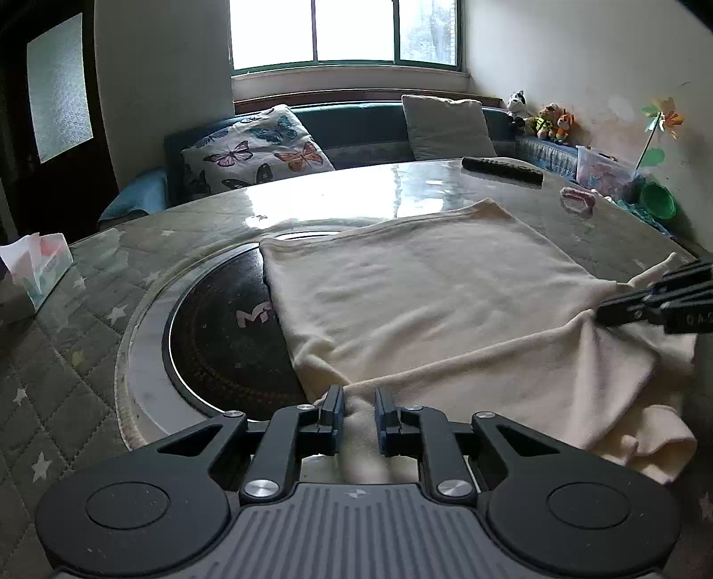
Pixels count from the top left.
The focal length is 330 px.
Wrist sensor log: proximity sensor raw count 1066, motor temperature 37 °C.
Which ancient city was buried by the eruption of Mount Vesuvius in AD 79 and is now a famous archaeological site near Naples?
The city was Pompeii.

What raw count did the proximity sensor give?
The proximity sensor gave a raw count of 1066.

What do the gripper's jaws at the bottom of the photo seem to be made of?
They seem to be made of black plastic, with metal screws.

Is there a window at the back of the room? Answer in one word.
Yes

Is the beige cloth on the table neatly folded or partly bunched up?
The beige cloth is partly bunched up, with creases along its near side.

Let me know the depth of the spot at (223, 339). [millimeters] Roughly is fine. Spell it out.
Two hundred thirty-five millimetres.

